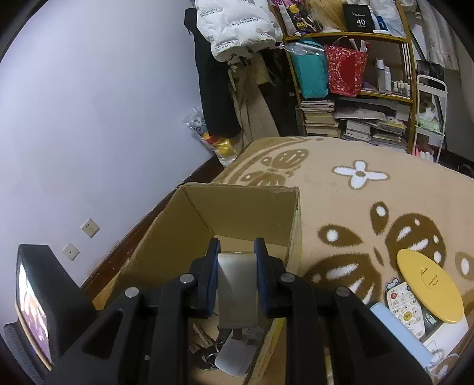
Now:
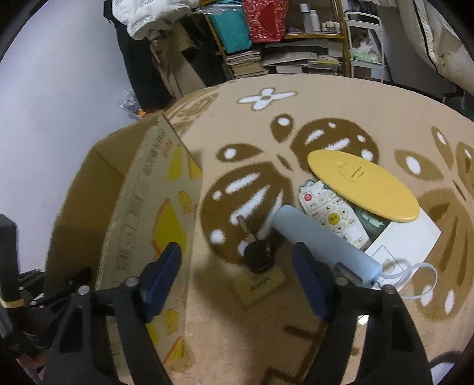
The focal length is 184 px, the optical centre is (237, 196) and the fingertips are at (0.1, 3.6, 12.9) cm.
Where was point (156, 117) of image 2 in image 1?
[296, 197]
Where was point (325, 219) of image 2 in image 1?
[401, 316]
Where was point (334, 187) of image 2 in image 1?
[415, 291]
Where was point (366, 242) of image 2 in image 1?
[423, 335]
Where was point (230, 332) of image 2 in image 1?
out of view
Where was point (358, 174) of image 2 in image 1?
[434, 282]
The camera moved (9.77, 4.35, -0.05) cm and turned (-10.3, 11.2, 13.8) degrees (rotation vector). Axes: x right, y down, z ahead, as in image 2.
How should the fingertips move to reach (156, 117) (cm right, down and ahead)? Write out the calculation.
In image 1: (296, 197)
Lens distortion: too large to triangulate
Estimated depth ≈ 16.5 cm
Right of the camera ≈ -8.4 cm
Down from the camera ≈ -8.3 cm
From the fingertips = (right, down, depth) − fingertips = (-8.4, -8.3, 16.5) − (0.1, 3.6, 12.9) = (-8.5, -11.9, 3.6) cm
If I closed now, would that point be between the fingertips? no
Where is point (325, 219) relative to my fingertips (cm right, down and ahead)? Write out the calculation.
In image 1: (401, 316)
Lens distortion: too large to triangulate
Estimated depth ≈ 15.7 cm
Right of the camera ≈ 8.3 cm
Down from the camera ≈ 2.1 cm
From the fingertips = (right, down, depth) − fingertips = (8.3, 2.1, 15.7) − (0.1, 3.6, 12.9) = (8.2, -1.5, 2.8) cm
If I closed now, would that point be between the fingertips? no
